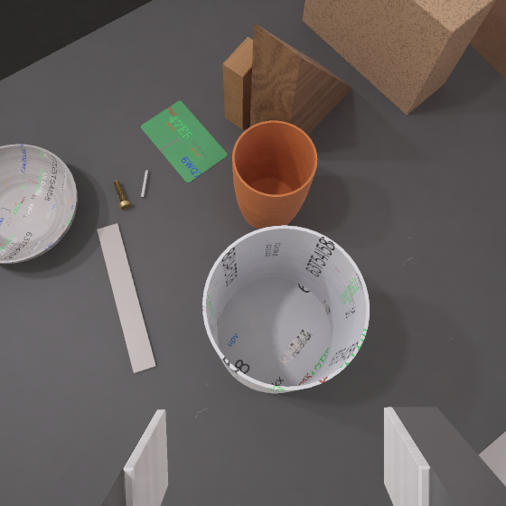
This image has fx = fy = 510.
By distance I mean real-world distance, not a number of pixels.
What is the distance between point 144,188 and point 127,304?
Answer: Roughly 12 centimetres.
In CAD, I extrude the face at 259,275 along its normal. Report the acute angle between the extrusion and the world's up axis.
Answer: Roughly 88°.
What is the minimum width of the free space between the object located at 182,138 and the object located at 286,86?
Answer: Roughly 3 centimetres.
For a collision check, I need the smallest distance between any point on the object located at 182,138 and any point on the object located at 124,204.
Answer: Roughly 5 centimetres.
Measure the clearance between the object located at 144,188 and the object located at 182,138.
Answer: Roughly 2 centimetres.
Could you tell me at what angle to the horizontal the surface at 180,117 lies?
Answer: Roughly 0°.
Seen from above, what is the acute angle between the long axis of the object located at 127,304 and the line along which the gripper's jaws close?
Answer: Roughly 72°.
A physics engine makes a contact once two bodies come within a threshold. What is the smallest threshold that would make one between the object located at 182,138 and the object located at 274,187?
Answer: Roughly 4 centimetres.
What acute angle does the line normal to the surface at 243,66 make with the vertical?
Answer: Roughly 1°.
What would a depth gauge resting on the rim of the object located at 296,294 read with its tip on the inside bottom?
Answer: Roughly 13 centimetres.
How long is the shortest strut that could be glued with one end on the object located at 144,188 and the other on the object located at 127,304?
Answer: Roughly 4 centimetres.
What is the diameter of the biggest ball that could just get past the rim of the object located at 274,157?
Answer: Roughly 7 centimetres.
